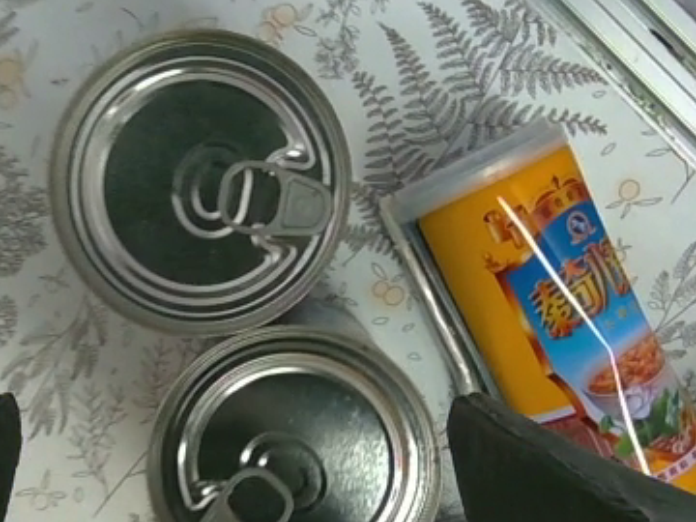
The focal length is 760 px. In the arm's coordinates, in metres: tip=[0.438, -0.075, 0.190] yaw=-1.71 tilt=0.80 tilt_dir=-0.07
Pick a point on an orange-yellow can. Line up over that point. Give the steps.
Orange-yellow can: at (509, 223)
Going straight down, the gripper lands at: (255, 362)
Error right in the image ≈ 0.082 m
Error up in the image ≈ 0.041 m
Image right, in the arm's axes = (cos(yaw), sin(yaw)) = (cos(-1.71), sin(-1.71)) = (-0.139, -0.990)
Image up, in the arm's axes = (-sin(yaw), cos(yaw)) = (0.990, -0.139)
Move = error right × image right + error up × image up = 0.082 × (-0.139, -0.990) + 0.041 × (0.990, -0.139) = (0.029, -0.087) m
New position = tip + move = (0.438, -0.075) + (0.029, -0.087) = (0.467, -0.162) m
Length of the move = √(0.029² + (-0.087)²) = 0.092 m
Lined up to begin with (within 0.02 m)? 0.092 ≥ 0.02, so no
